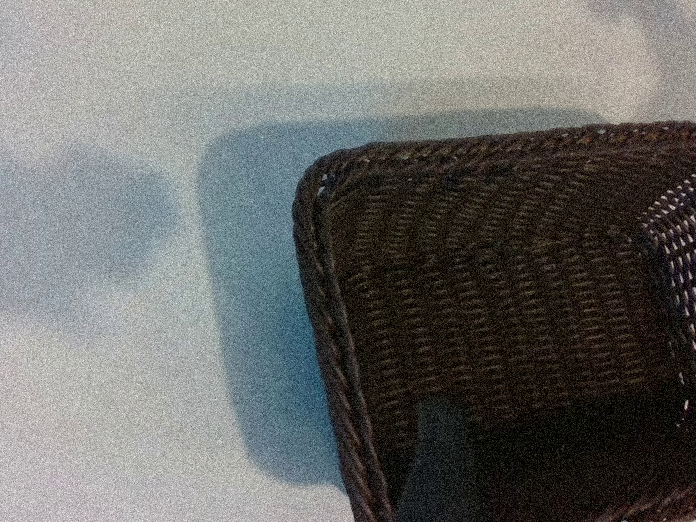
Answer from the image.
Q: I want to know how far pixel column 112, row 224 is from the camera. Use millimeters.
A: Approximately 248 millimeters.
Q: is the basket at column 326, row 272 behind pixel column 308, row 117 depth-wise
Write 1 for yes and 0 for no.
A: 0
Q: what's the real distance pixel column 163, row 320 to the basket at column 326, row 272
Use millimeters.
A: Approximately 82 millimeters.
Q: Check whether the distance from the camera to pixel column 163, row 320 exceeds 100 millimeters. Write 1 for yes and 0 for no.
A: 1
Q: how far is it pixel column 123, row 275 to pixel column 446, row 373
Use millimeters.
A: Approximately 156 millimeters.
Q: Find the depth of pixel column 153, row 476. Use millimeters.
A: Approximately 235 millimeters.
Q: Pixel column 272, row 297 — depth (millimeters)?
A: Approximately 267 millimeters.
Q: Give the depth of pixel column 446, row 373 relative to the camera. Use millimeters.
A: Approximately 278 millimeters.
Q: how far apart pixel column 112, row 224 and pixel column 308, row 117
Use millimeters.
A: Approximately 108 millimeters.
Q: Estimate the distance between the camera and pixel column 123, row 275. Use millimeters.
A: Approximately 246 millimeters.
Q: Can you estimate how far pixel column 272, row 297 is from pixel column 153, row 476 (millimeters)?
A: Approximately 89 millimeters.
